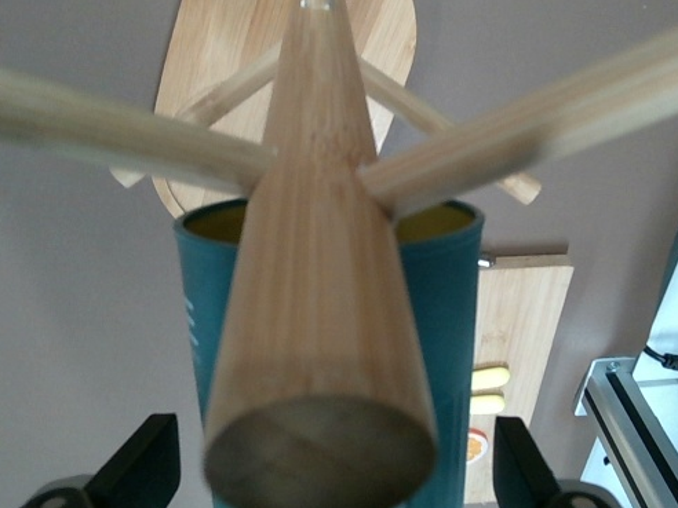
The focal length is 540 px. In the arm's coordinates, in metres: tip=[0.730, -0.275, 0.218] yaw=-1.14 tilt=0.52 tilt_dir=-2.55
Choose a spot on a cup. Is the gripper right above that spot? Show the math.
Cup: pixel (443, 322)
Going straight down, the gripper lands at: (319, 149)
Offset right in the image ≈ 0.024 m
Offset up in the image ≈ 0.072 m (as if seen from straight overhead; perspective puts the point's pixel below the landing spot)
Image right, in the arm's axes = (cos(yaw), sin(yaw)) = (cos(-1.14), sin(-1.14)) = (0.418, -0.909)
Image up, in the arm's axes = (-sin(yaw), cos(yaw)) = (0.909, 0.418)
Move = offset right * image right + offset up * image up = 0.024 * (0.418, -0.909) + 0.072 * (0.909, 0.418) = (0.075, 0.008) m
New position = tip + move = (0.730, -0.275) + (0.075, 0.008) = (0.805, -0.267) m
Length of the move = sqrt(0.075^2 + 0.008^2) = 0.075 m
Lined up (within 0.02 m)? 0.075 >= 0.02, so no
